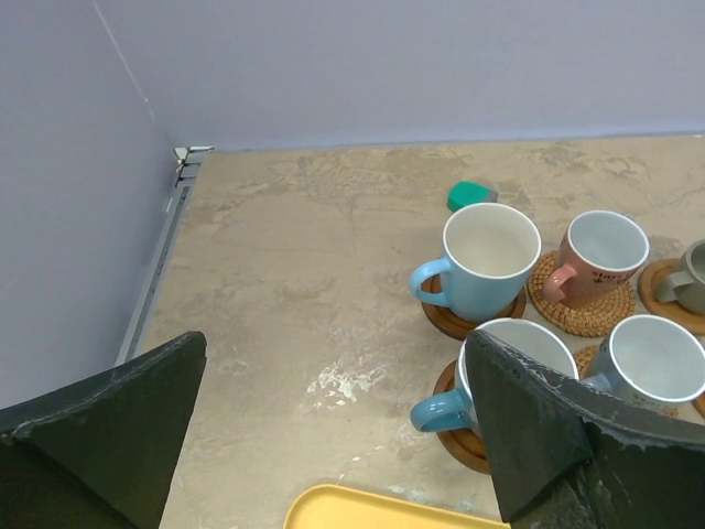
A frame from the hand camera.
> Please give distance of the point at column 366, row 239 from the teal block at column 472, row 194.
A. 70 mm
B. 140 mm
B
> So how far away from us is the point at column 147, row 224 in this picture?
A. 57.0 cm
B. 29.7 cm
A
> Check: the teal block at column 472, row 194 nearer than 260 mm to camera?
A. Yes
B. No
B
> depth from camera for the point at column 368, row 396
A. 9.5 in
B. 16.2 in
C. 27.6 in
B
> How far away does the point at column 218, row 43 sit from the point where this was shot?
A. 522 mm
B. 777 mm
A
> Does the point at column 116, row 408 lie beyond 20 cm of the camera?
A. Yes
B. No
B
